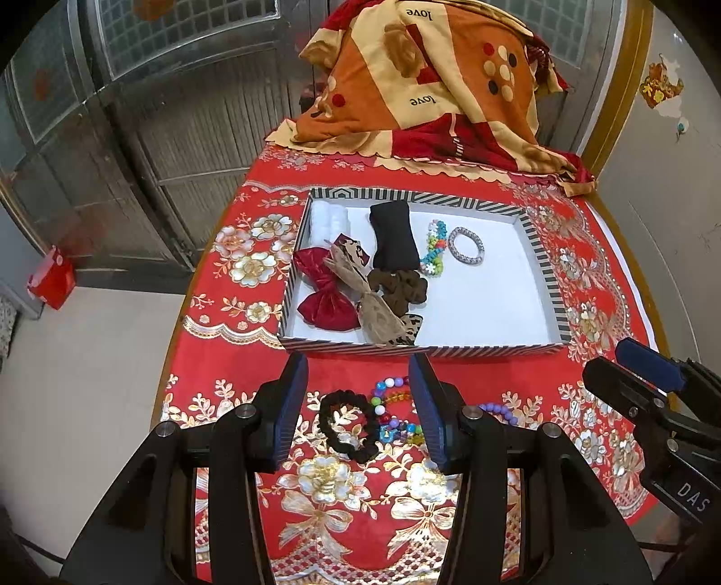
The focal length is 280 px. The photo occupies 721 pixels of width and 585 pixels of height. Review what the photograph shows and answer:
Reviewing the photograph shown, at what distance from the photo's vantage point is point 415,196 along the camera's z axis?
0.374m

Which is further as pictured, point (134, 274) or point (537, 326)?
point (134, 274)

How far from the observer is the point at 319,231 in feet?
1.069

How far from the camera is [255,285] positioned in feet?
1.080

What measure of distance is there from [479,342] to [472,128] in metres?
0.475

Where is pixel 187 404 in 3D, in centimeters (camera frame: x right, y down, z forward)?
(-18.4, 12.0, 24.4)

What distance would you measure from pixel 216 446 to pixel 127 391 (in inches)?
60.74

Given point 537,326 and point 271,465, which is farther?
point 537,326

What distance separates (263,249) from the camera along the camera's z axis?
0.359 meters

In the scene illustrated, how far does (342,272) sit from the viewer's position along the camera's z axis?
0.910ft

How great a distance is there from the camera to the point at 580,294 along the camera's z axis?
32.9 cm

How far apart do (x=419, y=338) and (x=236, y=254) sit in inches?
10.22

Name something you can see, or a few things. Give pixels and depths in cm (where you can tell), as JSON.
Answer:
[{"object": "multicoloured bead bracelet", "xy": [392, 414]}, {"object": "purple bead bracelet", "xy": [500, 412]}, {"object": "black scrunchie", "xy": [345, 425], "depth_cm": 24.6}, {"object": "flower bracelet", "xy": [435, 250]}, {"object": "silver bracelet", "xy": [467, 245]}, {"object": "striped tray", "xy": [426, 347]}]

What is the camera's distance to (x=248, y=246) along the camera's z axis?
36.1cm

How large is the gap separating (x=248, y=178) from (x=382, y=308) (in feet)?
1.125

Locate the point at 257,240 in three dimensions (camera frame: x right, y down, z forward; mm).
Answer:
(-140, -75, 368)

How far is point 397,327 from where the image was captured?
25.2cm

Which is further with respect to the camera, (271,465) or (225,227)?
(225,227)
